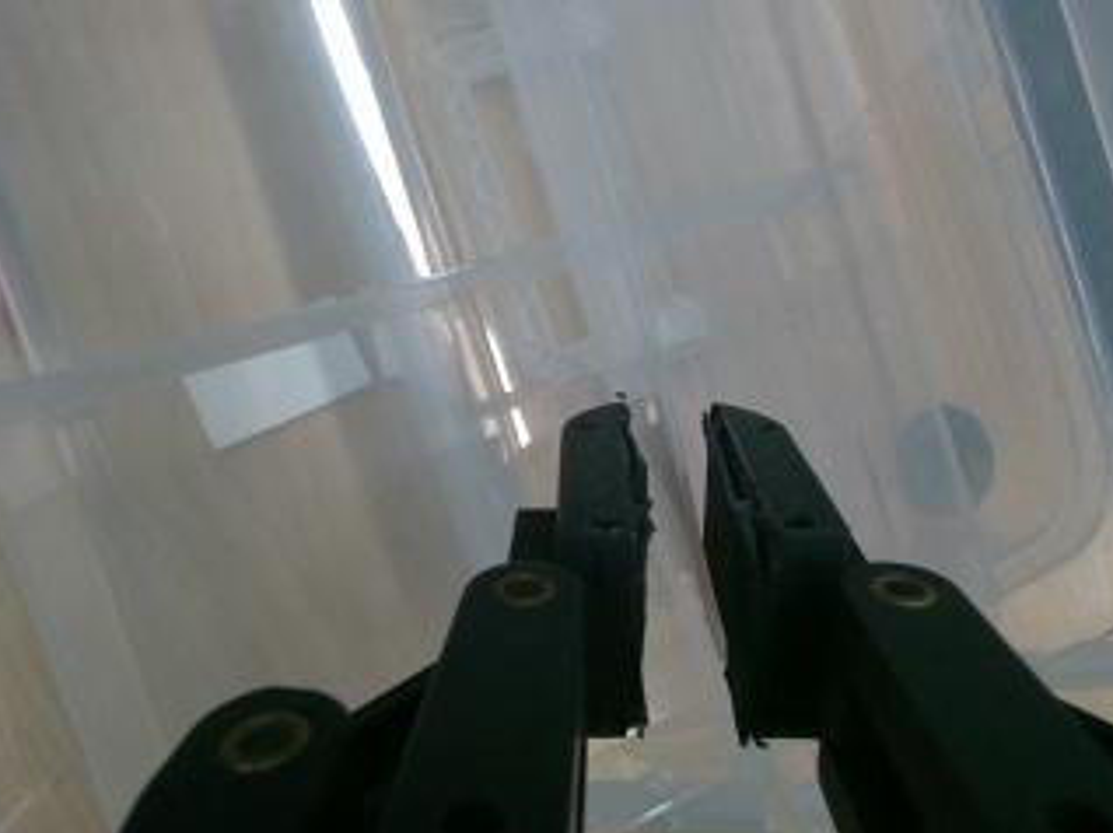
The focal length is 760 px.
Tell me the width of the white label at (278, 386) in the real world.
That'd be about 21 mm.

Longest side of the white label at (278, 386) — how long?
52 mm.

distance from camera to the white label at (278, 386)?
Close to 239 mm.

